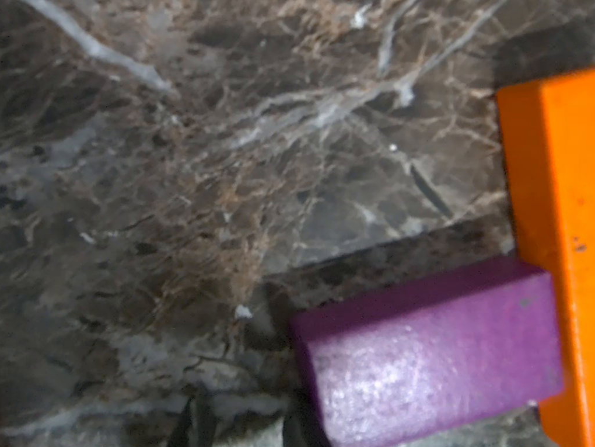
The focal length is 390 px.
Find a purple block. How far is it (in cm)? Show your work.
Pixel: (435, 353)
Edges: (309, 390), (557, 317)
Span in pixels = sqrt((557 - 309)**2 + (390 - 317)**2) = 259 px
True span ~ 5.9 cm
Distance = focal length * true span / span in pixels = 390 * 5.9 / 259 = 8.9 cm
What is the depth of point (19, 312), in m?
0.090
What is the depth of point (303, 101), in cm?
9.2
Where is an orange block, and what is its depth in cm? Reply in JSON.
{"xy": [579, 124], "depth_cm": 8.5}
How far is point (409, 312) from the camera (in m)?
0.085
